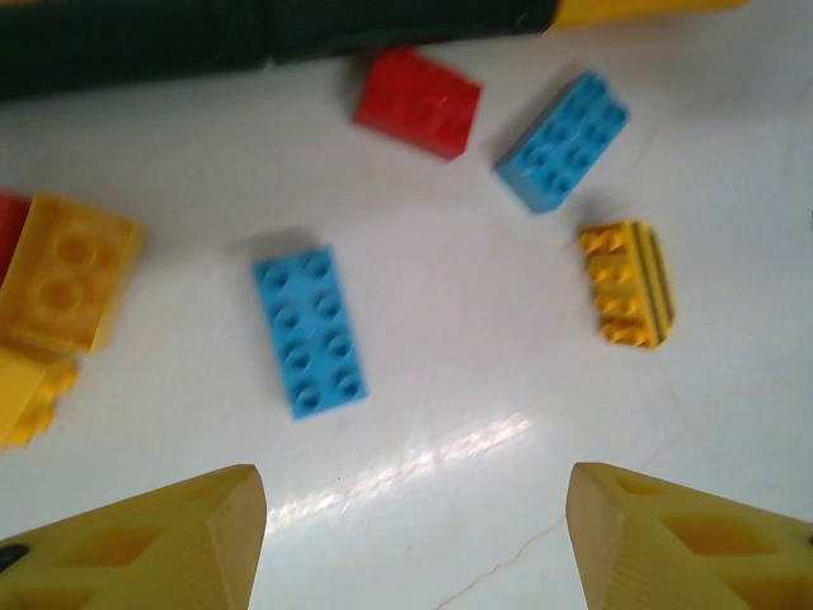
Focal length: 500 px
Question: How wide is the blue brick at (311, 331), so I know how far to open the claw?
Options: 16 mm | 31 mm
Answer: 31 mm

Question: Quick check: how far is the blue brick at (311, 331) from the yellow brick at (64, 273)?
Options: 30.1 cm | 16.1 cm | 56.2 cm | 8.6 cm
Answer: 8.6 cm

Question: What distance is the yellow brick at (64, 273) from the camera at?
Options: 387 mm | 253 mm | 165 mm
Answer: 165 mm

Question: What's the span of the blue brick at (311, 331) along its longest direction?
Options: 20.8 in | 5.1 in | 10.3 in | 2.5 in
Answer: 2.5 in

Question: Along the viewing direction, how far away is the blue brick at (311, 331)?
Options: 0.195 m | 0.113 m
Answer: 0.195 m

